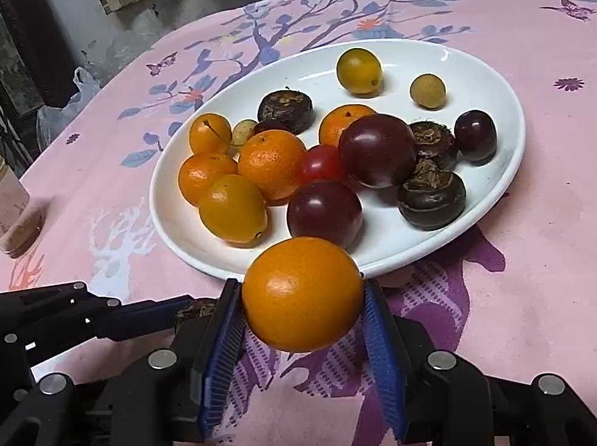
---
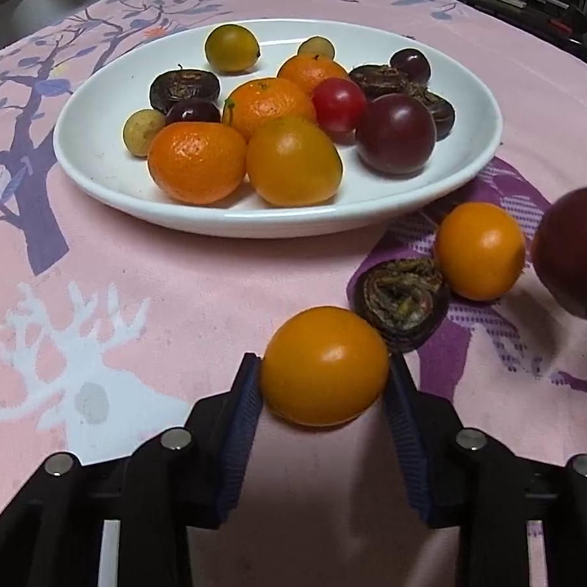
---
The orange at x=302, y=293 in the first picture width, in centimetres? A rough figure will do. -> ~4 cm
